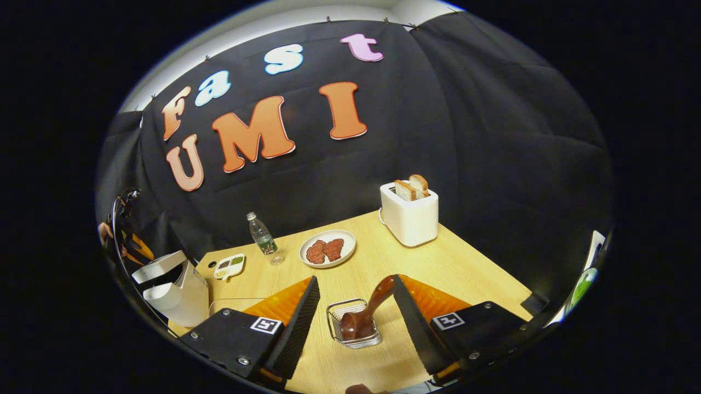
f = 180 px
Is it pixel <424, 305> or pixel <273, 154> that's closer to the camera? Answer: Pixel <424, 305>
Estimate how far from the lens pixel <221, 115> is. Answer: ~51.5 centimeters
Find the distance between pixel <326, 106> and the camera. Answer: ~58.9 centimeters
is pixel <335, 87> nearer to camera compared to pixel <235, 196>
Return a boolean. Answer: True
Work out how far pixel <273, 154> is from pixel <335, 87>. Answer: ~40.2 centimeters
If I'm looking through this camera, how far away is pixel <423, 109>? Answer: ~63.5 centimeters
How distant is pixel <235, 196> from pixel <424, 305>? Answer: ~85.6 centimeters
